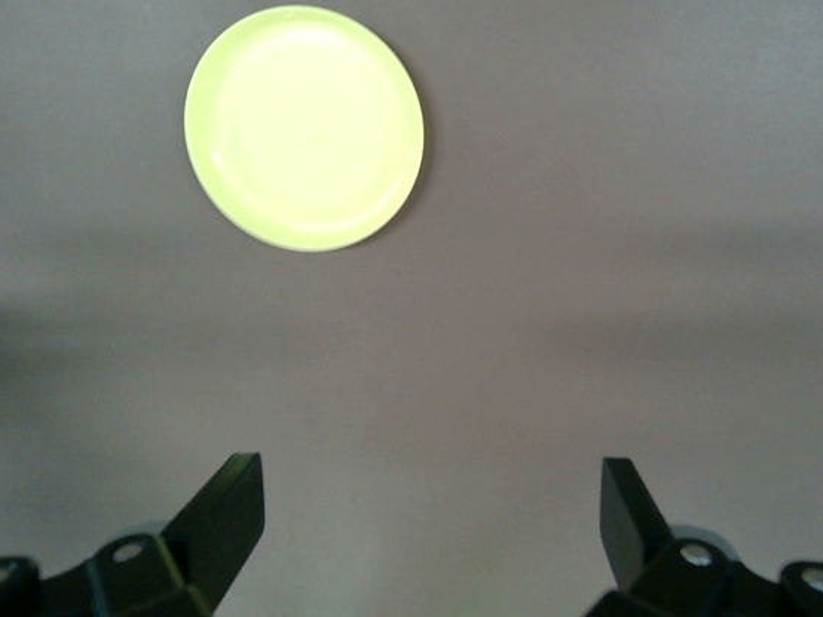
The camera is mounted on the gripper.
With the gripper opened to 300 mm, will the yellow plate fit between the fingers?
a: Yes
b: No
a: Yes
